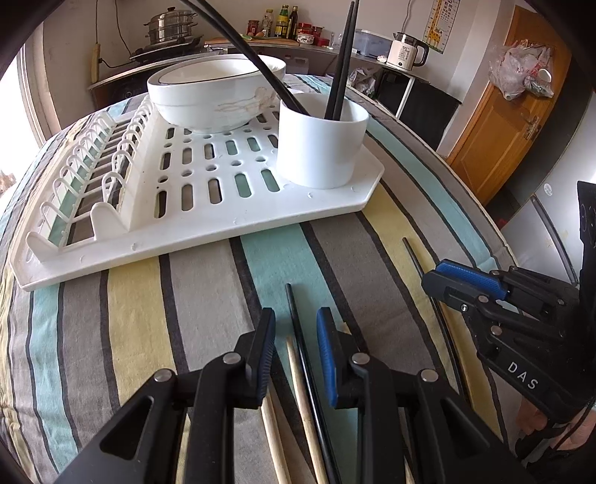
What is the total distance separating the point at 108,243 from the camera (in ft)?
0.401

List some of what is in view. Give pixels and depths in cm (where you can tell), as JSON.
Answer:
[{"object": "wooden door", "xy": [510, 127]}, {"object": "white bowl", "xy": [212, 96], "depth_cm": 15.2}, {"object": "white utensil cup", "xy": [320, 149], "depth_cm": 14.3}, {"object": "white plastic dish rack", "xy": [208, 223], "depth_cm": 14.2}]

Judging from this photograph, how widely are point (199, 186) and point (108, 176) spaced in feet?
0.255

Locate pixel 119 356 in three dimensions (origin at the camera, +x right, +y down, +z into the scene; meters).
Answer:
(-0.105, 0.060, 0.098)

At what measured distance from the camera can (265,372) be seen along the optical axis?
0.080 metres

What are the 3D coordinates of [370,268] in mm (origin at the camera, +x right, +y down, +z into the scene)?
(53, 9, 156)

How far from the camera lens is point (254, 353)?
0.272ft

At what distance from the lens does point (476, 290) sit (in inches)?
4.06

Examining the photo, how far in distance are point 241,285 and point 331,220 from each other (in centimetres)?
8.4

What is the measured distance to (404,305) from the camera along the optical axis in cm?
14.4

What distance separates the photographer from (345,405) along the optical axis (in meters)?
0.064

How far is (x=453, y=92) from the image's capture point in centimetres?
116.6

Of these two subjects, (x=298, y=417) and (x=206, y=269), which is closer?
(x=298, y=417)

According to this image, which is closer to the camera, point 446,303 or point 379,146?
point 446,303

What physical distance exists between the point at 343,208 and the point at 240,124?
5.90 inches

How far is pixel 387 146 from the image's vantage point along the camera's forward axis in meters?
0.261

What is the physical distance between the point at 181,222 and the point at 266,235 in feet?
0.196

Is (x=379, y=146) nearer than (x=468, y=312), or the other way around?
(x=468, y=312)
